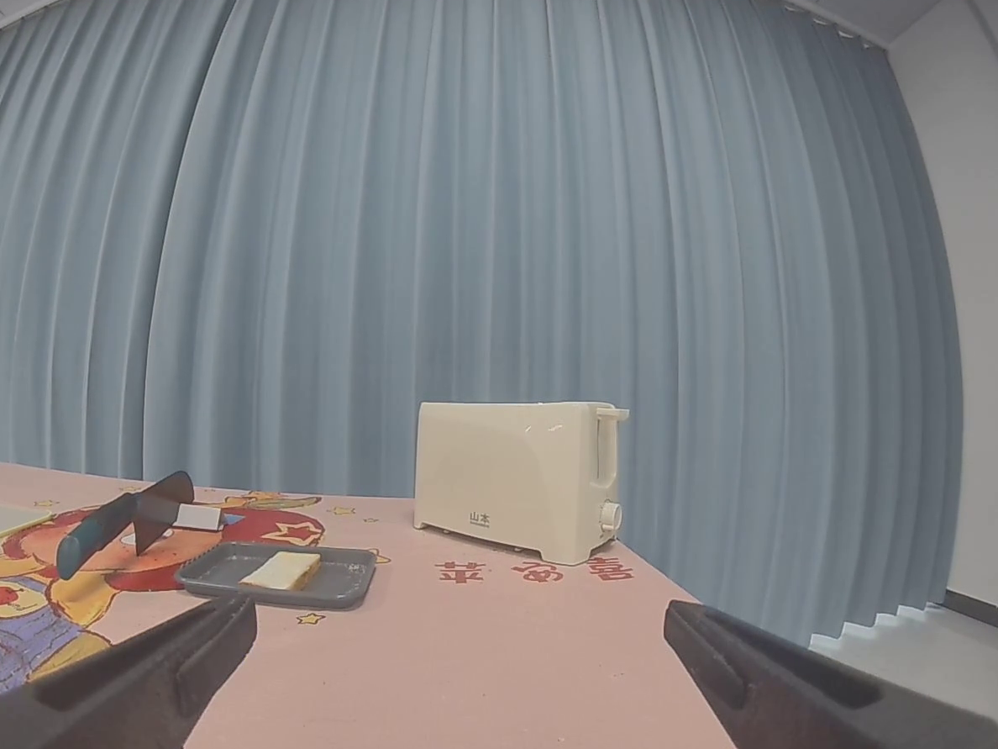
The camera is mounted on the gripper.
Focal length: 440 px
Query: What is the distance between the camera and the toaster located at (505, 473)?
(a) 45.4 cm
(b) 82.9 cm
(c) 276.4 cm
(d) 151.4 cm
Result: a
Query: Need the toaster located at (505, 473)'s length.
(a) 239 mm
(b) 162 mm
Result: a
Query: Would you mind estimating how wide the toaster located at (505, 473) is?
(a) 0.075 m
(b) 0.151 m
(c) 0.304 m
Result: b
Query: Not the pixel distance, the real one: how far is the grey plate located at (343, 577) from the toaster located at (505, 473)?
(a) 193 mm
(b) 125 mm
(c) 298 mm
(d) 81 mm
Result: a
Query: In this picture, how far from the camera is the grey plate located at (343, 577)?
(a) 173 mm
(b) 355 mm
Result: b
